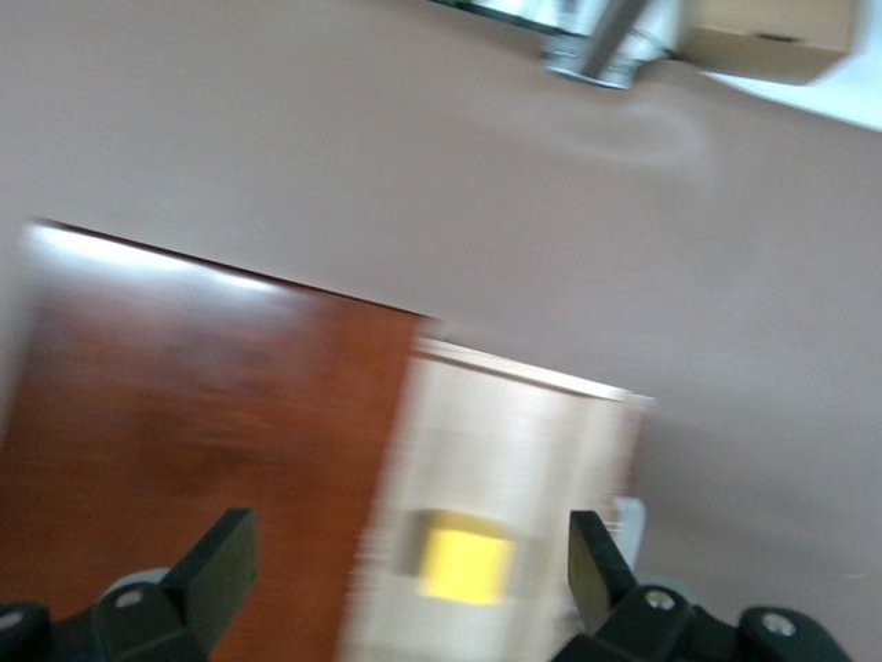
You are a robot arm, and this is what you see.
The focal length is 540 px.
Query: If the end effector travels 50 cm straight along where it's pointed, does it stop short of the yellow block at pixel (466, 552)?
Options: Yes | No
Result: No
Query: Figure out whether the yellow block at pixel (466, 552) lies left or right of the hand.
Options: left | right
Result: right
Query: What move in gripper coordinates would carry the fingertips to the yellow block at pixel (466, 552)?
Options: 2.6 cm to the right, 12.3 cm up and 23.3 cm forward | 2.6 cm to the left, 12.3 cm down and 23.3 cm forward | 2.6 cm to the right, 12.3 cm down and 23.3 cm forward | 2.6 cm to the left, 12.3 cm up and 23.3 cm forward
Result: 2.6 cm to the right, 12.3 cm down and 23.3 cm forward
